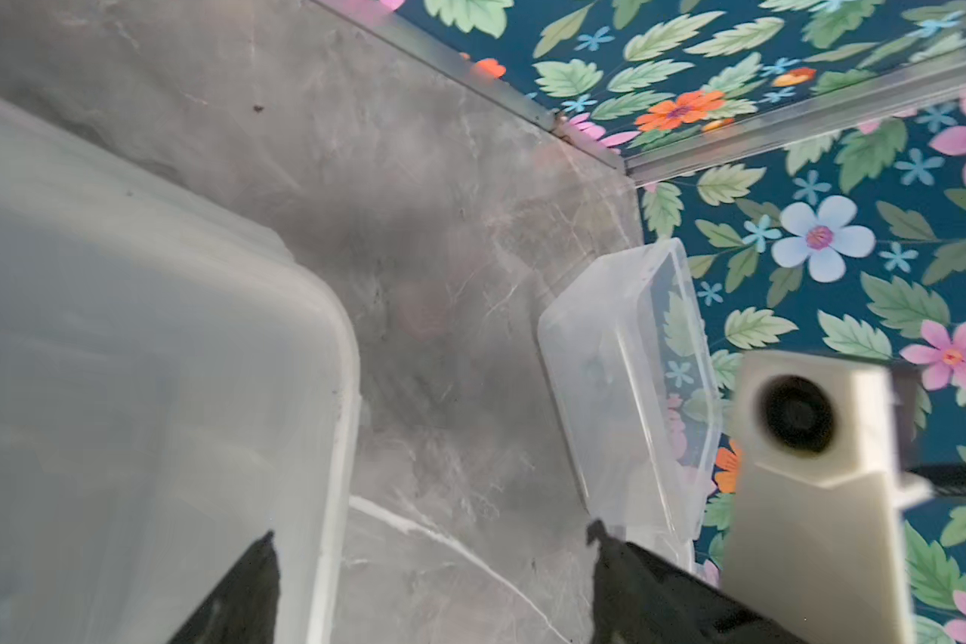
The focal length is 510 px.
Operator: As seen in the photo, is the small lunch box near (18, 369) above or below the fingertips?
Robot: In the photo, the small lunch box near (18, 369) is above the fingertips.
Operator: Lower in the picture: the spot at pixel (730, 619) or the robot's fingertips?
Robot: In the picture, the spot at pixel (730, 619) appears lower than the robot's fingertips.
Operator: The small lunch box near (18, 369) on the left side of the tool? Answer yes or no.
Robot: yes
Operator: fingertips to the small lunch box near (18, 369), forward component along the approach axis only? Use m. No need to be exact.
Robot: Along the tool axis, the small lunch box near (18, 369) sits beyond the tool tip by 0.05 metres.
